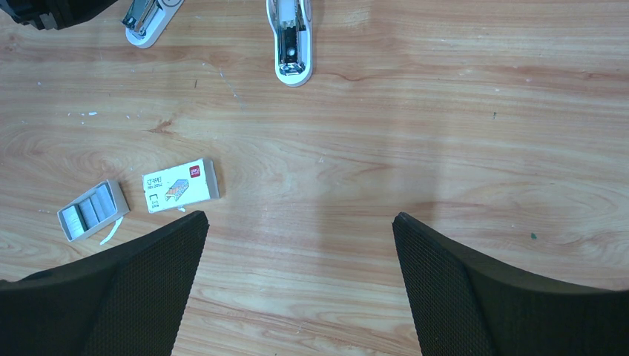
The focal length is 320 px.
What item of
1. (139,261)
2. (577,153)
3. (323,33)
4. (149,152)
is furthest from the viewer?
(149,152)

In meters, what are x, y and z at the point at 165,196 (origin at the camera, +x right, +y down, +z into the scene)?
(-0.113, 0.016, 0.244)

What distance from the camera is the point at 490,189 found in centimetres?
20.8

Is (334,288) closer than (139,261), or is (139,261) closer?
(139,261)

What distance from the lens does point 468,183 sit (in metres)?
0.211

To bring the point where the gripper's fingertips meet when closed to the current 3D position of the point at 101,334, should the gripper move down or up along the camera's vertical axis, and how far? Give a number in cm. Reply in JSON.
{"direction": "down", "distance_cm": 1.9}

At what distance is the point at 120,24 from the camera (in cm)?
28.0

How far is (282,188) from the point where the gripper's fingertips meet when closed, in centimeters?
9.3

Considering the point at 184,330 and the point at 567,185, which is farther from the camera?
the point at 184,330

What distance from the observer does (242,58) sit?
0.252 m

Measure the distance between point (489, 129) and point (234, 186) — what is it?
0.612 feet

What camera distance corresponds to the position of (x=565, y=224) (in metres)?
0.197

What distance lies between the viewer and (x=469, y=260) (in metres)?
0.088

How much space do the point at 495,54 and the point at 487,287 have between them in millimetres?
195

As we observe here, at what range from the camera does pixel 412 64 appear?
0.731 ft

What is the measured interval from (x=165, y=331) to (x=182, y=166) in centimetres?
15.4

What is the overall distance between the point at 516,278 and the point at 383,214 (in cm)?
15.0

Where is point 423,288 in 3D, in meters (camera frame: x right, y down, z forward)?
(0.039, 0.039, 0.110)

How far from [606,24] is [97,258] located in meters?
0.291

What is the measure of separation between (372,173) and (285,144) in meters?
0.068

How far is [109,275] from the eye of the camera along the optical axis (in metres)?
0.079

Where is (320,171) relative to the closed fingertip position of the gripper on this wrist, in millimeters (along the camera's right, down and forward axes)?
(12, -23, 85)

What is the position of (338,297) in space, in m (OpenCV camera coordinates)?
(0.019, 0.087, 0.228)

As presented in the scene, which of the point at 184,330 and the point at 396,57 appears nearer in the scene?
the point at 396,57

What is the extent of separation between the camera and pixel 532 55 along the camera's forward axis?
0.675 feet

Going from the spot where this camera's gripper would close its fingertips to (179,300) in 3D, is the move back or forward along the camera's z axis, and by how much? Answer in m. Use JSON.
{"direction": "back", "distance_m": 0.029}

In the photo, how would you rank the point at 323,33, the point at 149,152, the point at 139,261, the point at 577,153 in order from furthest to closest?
the point at 149,152 → the point at 323,33 → the point at 577,153 → the point at 139,261
